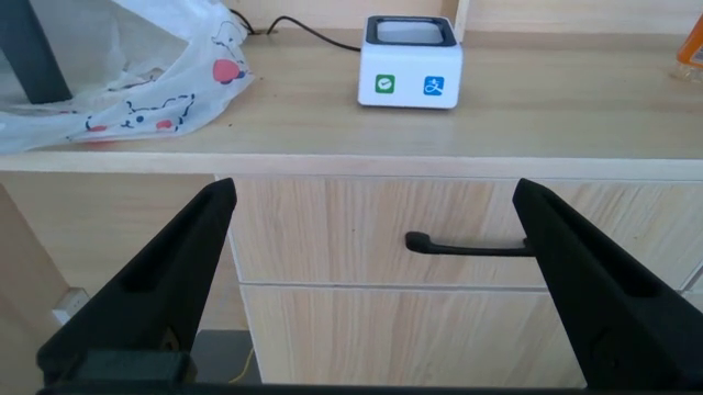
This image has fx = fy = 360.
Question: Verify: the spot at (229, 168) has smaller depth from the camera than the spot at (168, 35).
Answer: yes

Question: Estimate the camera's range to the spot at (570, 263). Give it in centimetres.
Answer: about 9.6 cm

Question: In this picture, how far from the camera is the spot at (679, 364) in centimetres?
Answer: about 6.3 cm

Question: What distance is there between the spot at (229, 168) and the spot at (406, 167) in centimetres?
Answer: about 13.0 cm

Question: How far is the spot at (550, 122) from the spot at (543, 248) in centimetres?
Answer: about 23.0 cm

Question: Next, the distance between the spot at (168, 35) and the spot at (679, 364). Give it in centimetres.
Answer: about 50.4 cm

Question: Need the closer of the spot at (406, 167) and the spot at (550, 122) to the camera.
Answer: the spot at (406, 167)

